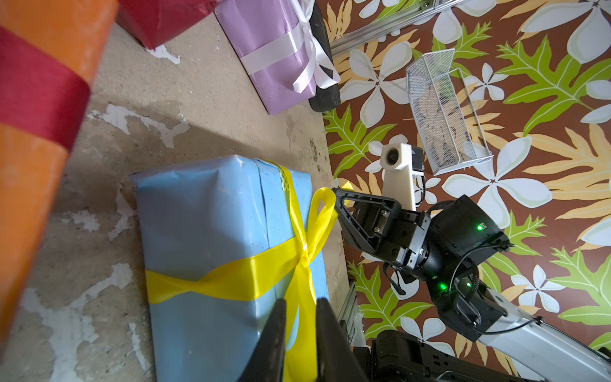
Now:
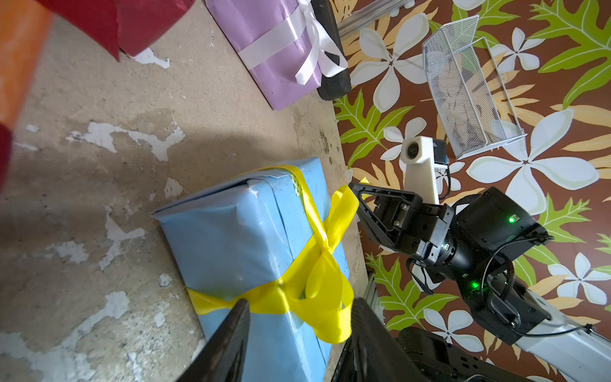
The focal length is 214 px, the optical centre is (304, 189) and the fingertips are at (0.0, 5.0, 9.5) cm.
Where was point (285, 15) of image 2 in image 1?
[287, 29]
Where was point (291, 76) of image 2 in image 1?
[288, 84]
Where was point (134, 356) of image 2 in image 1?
[133, 327]
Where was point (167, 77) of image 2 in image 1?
[177, 72]
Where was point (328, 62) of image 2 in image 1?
[322, 75]
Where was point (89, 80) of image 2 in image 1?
[110, 66]
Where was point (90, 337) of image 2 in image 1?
[96, 303]
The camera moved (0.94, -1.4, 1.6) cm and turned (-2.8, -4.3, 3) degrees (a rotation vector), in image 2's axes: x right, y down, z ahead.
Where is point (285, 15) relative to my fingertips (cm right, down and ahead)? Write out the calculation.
Match in image 1: (287, 29)
Lens distortion: small
With the camera's turn undone = (287, 29) rotated by (2.8, 4.3, -3) degrees = (294, 14)
Parallax in x = 294 - 285 = 9 px, too small to triangulate
Depth ≈ 22.8 cm
Right of the camera ≈ -1.9 cm
Down from the camera ≈ -17.3 cm
Offset = (right, down, depth) - fingertips = (-1.9, -17.3, 22.8) - (0.0, 5.0, 9.5) = (-1.9, -22.3, 13.3) cm
Between the fingers? no
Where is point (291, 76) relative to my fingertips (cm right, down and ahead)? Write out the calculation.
Match in image 1: (288, 84)
Lens distortion: small
With the camera's turn undone = (288, 84) rotated by (2.8, 4.3, -3) degrees = (298, 72)
Parallax in x = 298 - 291 = 7 px, too small to triangulate
Depth ≈ 27.0 cm
Right of the camera ≈ -1.7 cm
Down from the camera ≈ -13.3 cm
Offset = (right, down, depth) - fingertips = (-1.7, -13.3, 27.0) - (0.0, 5.0, 9.5) = (-1.7, -18.3, 17.5) cm
Between the fingers? no
